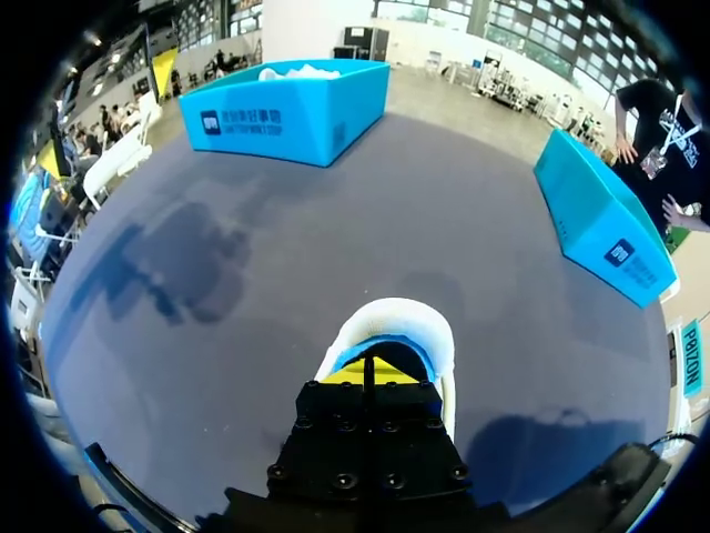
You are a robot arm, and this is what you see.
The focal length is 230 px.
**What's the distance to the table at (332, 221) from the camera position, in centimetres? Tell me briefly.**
In camera coordinates, the table at (332, 221) has a depth of 26.8 centimetres.

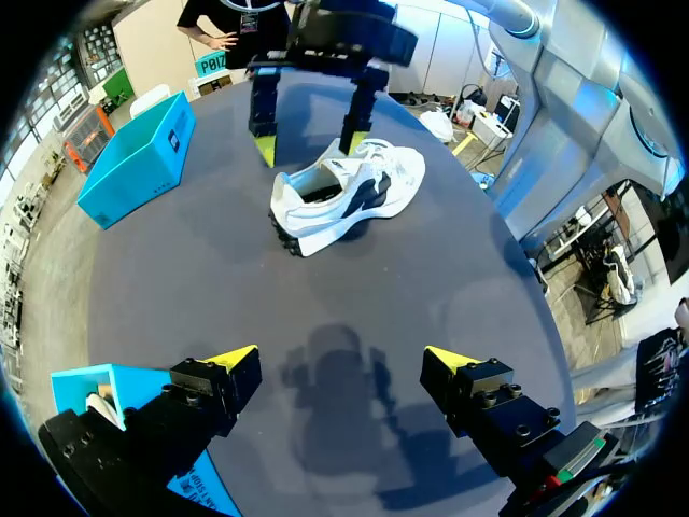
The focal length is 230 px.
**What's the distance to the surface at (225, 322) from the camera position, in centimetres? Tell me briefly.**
In camera coordinates, the surface at (225, 322) has a depth of 29.0 centimetres.

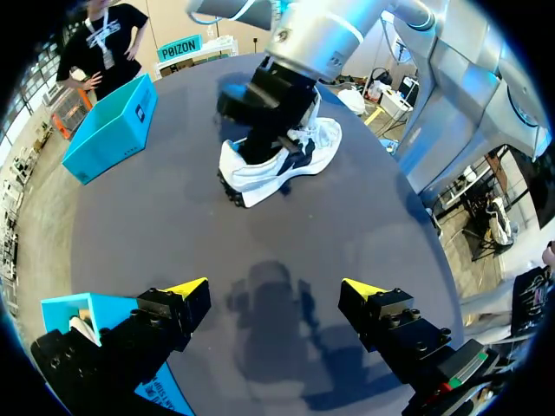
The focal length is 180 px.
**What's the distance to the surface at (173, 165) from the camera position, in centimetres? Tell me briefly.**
In camera coordinates, the surface at (173, 165) has a depth of 38.0 centimetres.

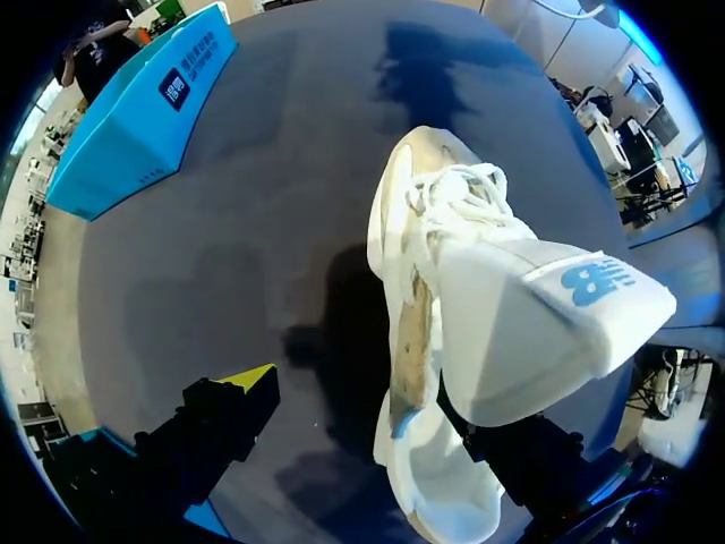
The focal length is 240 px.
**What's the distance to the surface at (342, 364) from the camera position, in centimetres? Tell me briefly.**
In camera coordinates, the surface at (342, 364) has a depth of 18.4 centimetres.

